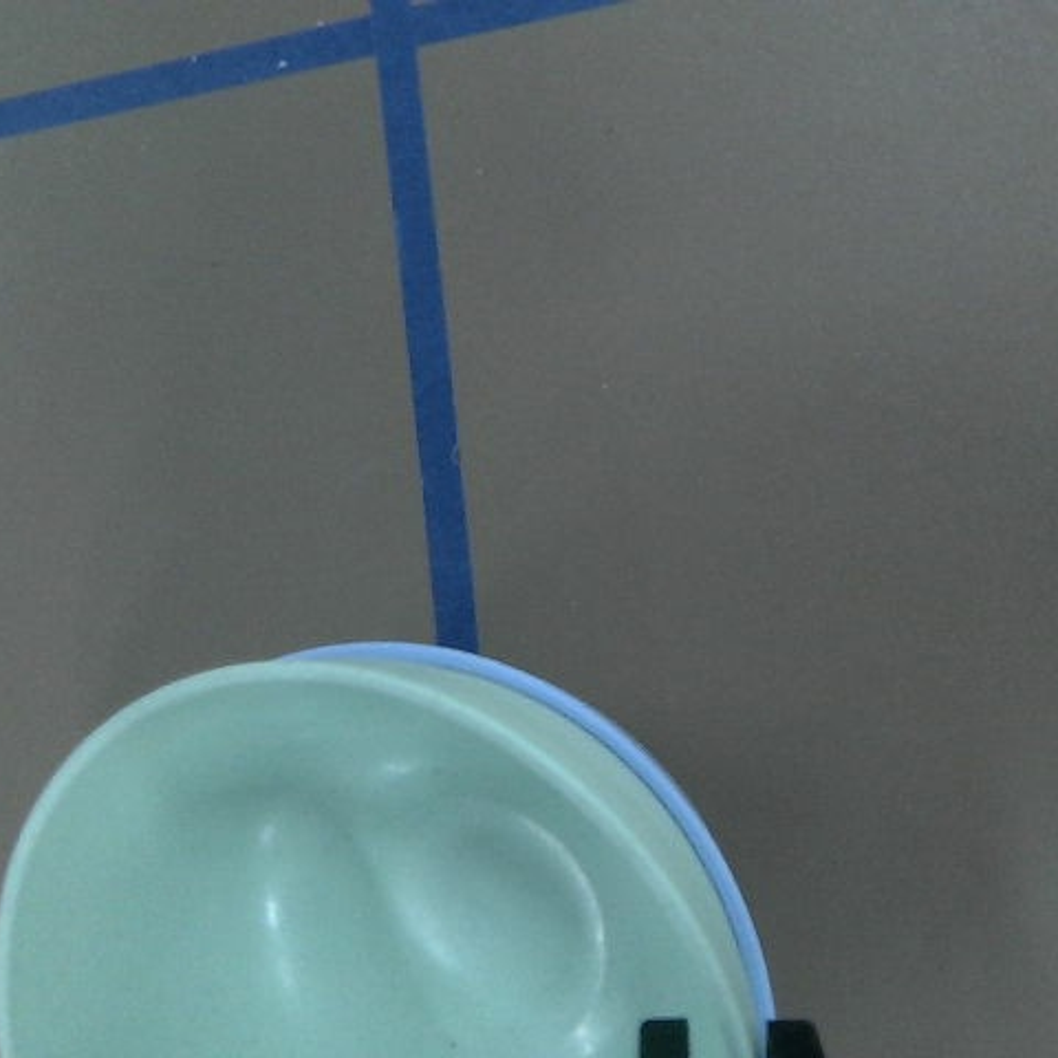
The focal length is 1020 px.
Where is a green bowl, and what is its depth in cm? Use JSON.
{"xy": [353, 854], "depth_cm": 20.3}
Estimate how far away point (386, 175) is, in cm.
24.2
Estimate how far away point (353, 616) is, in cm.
23.9
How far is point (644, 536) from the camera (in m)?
0.229
